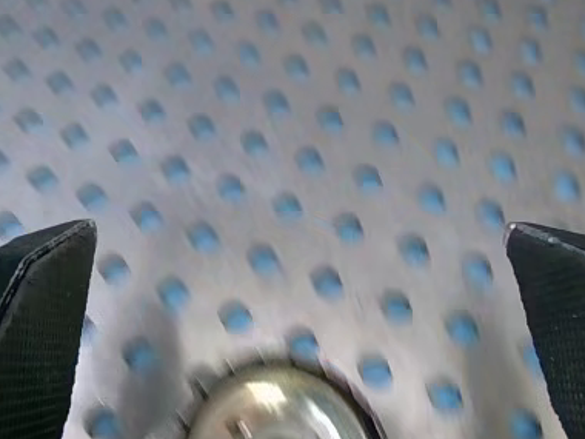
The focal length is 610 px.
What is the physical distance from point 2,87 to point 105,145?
4.1 cm

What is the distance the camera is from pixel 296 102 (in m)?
0.167

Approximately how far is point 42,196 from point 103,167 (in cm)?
1.7

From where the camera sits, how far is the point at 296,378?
124 millimetres

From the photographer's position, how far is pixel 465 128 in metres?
0.164

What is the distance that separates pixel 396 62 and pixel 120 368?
0.113 metres

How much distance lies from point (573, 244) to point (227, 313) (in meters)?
0.071

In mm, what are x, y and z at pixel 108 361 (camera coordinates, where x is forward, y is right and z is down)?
(126, -39, 30)

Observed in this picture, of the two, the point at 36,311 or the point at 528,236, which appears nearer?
the point at 36,311

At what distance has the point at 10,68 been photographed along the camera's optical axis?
17.2 centimetres

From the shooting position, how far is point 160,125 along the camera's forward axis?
16.2cm

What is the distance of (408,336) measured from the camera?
0.132m

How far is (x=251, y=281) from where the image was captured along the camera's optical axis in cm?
13.8

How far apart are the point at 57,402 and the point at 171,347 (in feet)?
0.164

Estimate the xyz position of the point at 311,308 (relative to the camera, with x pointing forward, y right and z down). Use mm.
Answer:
(135, 4, 19)

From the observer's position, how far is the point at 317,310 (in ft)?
0.442

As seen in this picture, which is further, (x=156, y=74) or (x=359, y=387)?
(x=156, y=74)

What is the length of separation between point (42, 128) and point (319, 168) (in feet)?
0.249

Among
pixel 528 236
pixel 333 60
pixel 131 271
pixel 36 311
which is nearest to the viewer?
pixel 36 311

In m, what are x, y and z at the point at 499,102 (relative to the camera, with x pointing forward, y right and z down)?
(0.169, 0.056, -0.032)

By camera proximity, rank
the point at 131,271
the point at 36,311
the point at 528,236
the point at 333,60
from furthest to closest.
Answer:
the point at 333,60
the point at 131,271
the point at 528,236
the point at 36,311

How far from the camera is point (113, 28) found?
0.182 m

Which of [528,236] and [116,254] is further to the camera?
[116,254]
